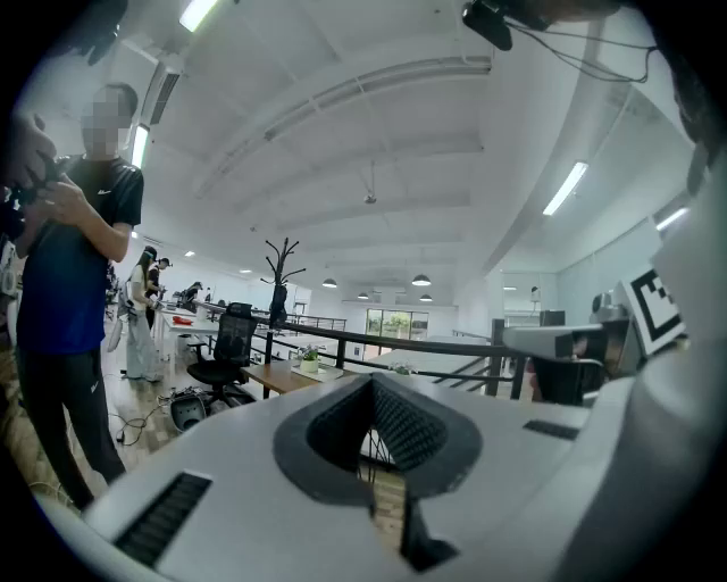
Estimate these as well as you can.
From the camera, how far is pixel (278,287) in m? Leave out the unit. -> 1.26
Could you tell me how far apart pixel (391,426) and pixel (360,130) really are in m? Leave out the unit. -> 2.93
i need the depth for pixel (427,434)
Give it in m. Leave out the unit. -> 0.06
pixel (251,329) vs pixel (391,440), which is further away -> pixel (251,329)
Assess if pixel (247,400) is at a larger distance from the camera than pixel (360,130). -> no
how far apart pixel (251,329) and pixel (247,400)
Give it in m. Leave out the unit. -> 0.85
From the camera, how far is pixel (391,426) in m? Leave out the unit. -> 0.08
